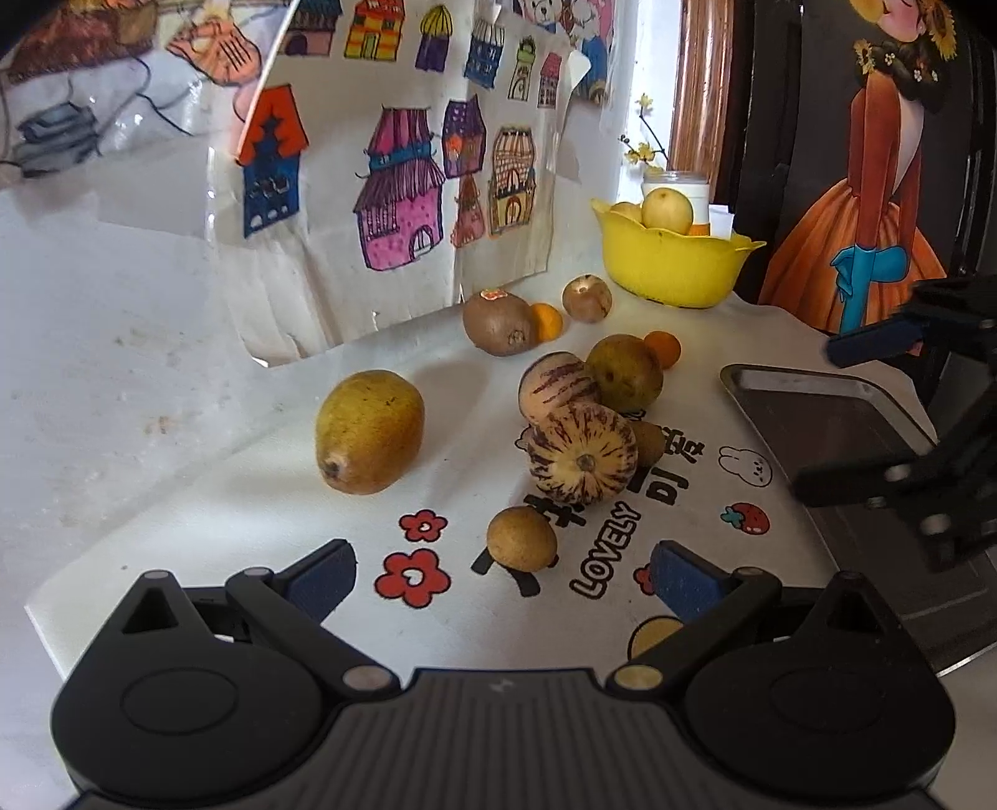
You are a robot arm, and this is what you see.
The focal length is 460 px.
- If you tore the picture into two strips with a vertical tear separating the yellow mango at 368,430 from the greenish mango at 624,373, which strip would the greenish mango at 624,373 be on, the right or left strip?
- Right
- Suppose a toss meant for the greenish mango at 624,373 hit the yellow mango at 368,430 instead. Did it go wide to the right or left of the target, as seen by the camera?
- Left
- Which way does the yellow bowl at 673,262 travel if it's shoved inward, toward the photo's middle, right or left?
- Left
- If the camera pans steadily, which direction, left or right, makes the dark metal tray at 829,418 drop out of view soonest?
- Left
